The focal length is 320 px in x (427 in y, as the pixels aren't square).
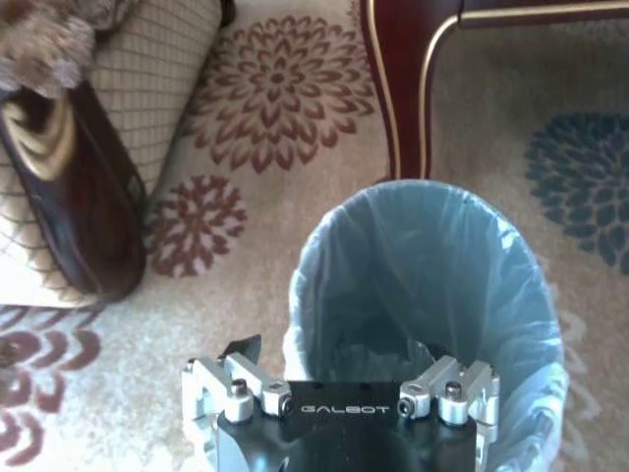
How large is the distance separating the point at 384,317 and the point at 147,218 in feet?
1.934

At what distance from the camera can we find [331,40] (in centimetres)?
110.3

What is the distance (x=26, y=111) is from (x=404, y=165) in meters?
0.567

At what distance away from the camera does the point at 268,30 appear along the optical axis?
1.119m

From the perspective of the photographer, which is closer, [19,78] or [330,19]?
[19,78]

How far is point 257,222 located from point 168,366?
0.956 feet

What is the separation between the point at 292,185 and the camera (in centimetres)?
79.6

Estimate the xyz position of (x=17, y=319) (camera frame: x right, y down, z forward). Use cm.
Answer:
(-61.7, 12.4, 64.6)

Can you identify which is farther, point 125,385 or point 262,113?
point 262,113

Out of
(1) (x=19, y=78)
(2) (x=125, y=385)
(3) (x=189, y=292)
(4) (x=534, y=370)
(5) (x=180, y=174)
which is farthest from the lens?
(5) (x=180, y=174)

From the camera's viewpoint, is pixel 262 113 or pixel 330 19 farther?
pixel 330 19

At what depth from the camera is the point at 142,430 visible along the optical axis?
536 mm

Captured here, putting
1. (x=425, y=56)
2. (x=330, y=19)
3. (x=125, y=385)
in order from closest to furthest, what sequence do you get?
1. (x=425, y=56)
2. (x=125, y=385)
3. (x=330, y=19)

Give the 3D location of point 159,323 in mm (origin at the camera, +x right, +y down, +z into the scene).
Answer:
(-316, 126, 629)

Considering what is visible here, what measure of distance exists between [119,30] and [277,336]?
1.746ft

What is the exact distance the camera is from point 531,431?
25.3 cm

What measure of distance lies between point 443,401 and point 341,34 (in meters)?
1.143

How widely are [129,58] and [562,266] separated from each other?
0.909 metres

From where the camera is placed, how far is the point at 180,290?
66.2 cm

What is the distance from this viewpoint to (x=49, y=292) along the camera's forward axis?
0.525 metres

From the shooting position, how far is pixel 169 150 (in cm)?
86.9

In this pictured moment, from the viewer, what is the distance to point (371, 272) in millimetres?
458

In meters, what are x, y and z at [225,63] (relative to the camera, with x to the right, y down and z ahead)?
(-0.310, -0.431, 1.050)
